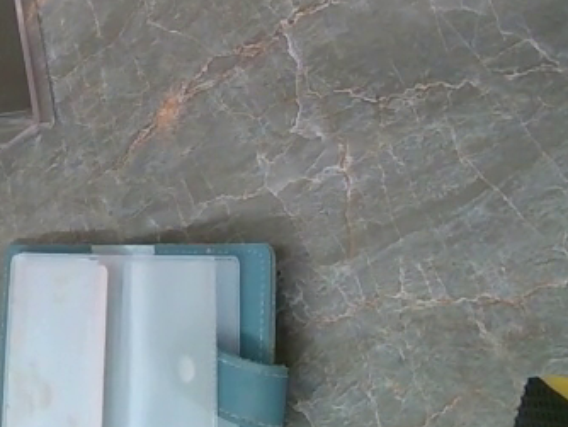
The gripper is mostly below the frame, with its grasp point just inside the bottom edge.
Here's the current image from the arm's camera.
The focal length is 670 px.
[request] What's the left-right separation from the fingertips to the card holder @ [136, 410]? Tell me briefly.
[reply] It's 2.3 cm to the left.
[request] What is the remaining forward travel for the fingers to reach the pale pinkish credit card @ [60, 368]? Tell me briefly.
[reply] 14.6 cm or so.
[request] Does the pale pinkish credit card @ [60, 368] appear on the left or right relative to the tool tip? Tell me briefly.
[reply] Left for the pale pinkish credit card @ [60, 368].
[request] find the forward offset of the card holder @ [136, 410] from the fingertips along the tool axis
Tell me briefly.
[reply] 12.0 cm or so.
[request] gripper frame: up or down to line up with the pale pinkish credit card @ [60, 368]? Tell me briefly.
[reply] You'd move down.
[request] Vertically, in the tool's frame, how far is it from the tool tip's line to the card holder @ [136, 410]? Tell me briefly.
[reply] The card holder @ [136, 410] is 12.8 cm down.
